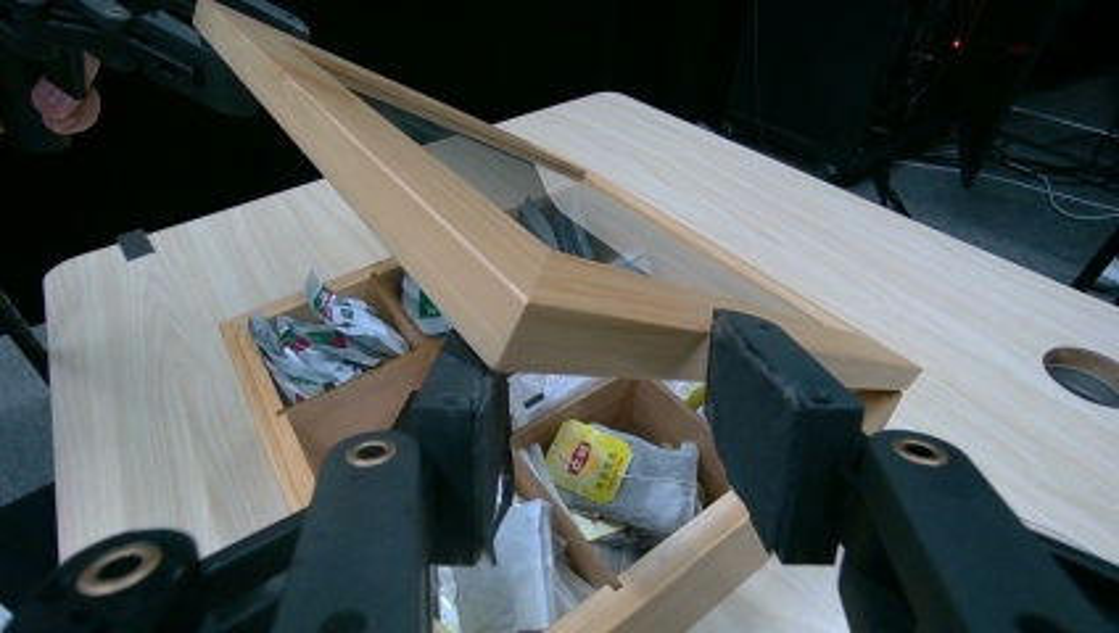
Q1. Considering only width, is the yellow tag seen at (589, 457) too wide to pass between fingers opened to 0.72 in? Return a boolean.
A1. true

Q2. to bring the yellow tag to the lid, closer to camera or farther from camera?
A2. closer

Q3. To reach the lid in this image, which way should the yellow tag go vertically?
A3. up

